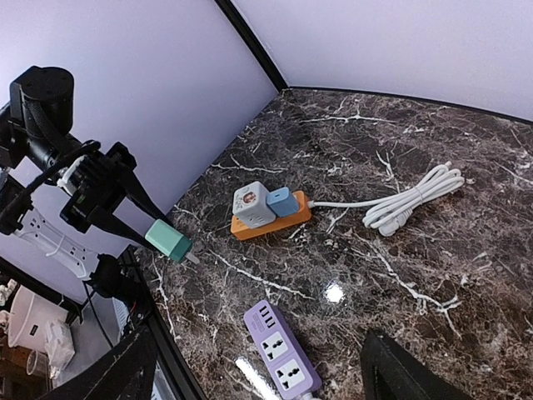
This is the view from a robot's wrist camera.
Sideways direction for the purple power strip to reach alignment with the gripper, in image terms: left.
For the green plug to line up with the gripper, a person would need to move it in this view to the right.
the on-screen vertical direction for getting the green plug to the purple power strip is down
